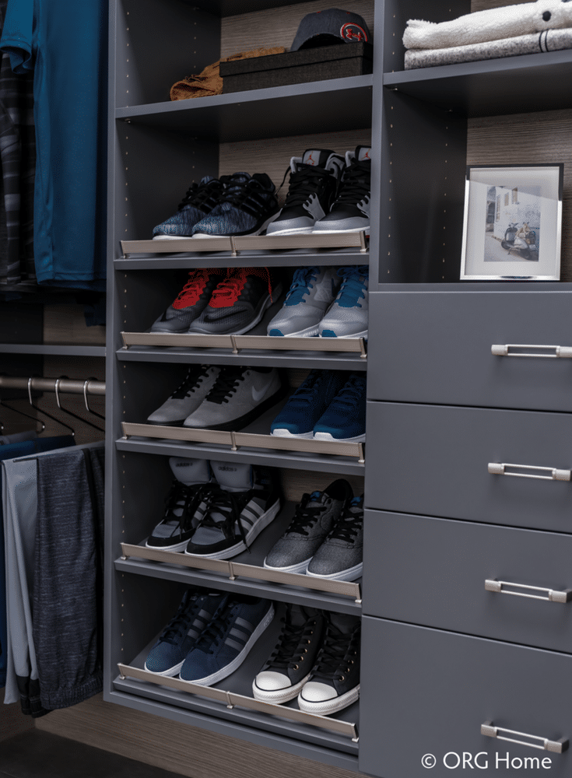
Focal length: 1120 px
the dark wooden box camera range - 2.40 m
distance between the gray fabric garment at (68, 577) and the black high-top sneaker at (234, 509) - 0.42 m
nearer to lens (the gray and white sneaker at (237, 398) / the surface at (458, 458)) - the surface at (458, 458)
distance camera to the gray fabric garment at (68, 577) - 2.59 m
